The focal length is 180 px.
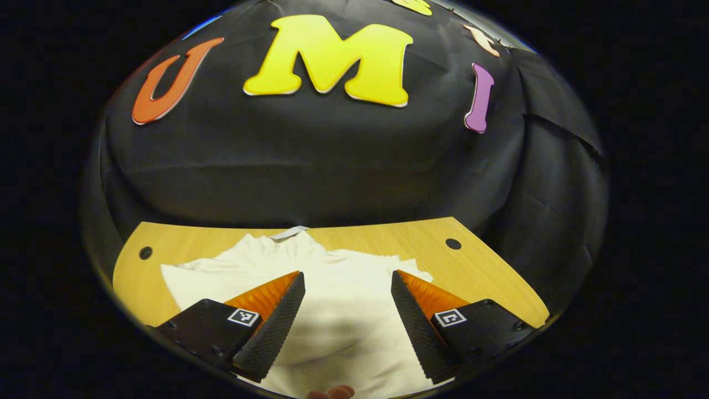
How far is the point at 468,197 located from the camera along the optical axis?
550 mm

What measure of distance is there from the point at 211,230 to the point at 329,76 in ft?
1.536

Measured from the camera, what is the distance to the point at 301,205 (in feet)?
1.285

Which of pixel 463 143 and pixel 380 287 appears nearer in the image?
pixel 380 287

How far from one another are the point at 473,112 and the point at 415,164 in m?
0.276

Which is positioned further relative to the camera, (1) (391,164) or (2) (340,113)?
(1) (391,164)

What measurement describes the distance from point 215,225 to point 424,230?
0.563 metres

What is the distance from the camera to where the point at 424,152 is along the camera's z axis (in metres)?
0.404

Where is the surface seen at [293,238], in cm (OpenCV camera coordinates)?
(-12.4, 8.3, 35.3)

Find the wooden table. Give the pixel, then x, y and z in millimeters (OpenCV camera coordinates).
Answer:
(476, 266), at (303, 176, 329)

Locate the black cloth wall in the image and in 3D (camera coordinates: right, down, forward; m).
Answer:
(332,167), at (-0.042, -0.086, 0.361)

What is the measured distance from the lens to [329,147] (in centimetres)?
33.5

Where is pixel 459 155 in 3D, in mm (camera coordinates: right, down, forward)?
(311, -156, 432)

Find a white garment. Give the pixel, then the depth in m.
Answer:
(332, 299), 0.232 m

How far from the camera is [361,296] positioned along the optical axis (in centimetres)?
24.5

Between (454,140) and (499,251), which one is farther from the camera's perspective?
(499,251)

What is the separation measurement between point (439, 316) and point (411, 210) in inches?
17.88

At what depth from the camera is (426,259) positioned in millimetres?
355

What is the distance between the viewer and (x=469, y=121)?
0.371m

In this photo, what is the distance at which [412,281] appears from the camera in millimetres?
117
